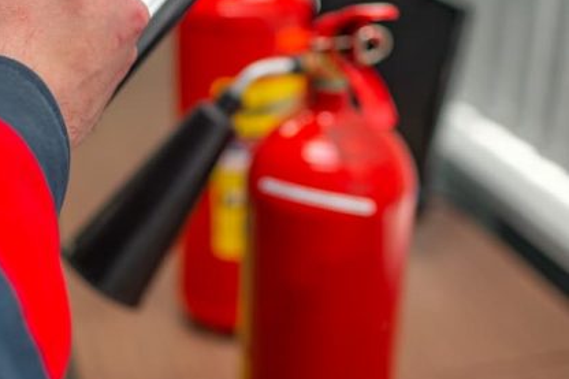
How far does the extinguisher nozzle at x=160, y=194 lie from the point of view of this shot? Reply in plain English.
From where the picture was taken, the extinguisher nozzle at x=160, y=194 is about 114.5cm away.
